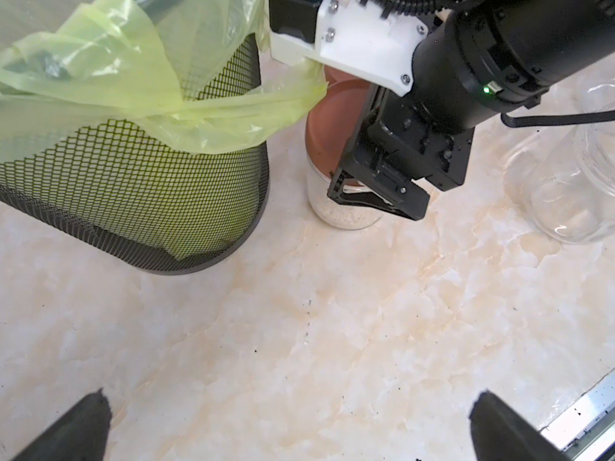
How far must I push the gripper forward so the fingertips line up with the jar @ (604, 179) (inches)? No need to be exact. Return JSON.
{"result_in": 8}
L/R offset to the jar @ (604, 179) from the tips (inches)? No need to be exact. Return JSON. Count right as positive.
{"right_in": 9}
